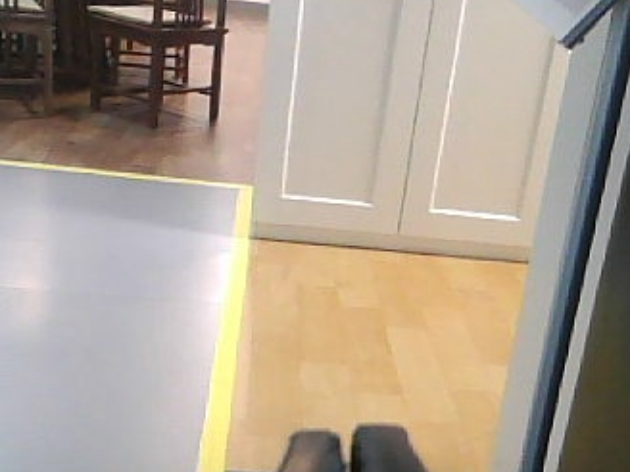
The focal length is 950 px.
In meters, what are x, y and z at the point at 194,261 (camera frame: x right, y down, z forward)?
(-0.362, 0.078, 2.881)

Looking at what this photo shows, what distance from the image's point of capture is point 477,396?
2.238m

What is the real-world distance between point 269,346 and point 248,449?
491 mm

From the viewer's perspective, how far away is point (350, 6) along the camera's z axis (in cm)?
293.1

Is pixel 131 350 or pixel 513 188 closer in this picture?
pixel 131 350

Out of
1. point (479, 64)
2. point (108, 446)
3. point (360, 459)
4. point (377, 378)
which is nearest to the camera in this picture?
point (360, 459)

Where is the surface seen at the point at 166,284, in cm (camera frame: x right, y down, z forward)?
(-42.0, 13.9, 269.7)

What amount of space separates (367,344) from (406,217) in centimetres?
79.5

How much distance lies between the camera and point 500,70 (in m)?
2.995

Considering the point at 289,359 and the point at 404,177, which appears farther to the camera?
the point at 404,177

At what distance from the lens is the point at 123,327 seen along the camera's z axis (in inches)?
94.84

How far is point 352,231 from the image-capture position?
3169mm

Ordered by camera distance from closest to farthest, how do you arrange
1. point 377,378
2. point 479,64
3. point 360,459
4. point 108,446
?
1. point 360,459
2. point 108,446
3. point 377,378
4. point 479,64

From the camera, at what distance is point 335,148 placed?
3087 millimetres

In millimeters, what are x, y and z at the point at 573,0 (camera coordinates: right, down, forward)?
(191, -174, 707)

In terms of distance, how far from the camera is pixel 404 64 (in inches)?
117.74

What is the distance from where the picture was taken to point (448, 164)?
3097 mm

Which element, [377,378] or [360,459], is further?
[377,378]

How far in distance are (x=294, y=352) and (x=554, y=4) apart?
1730 mm

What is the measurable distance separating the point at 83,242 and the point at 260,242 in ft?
1.820

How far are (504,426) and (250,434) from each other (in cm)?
52.3

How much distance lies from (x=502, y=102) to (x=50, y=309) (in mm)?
1527

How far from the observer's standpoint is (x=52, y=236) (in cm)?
297.2
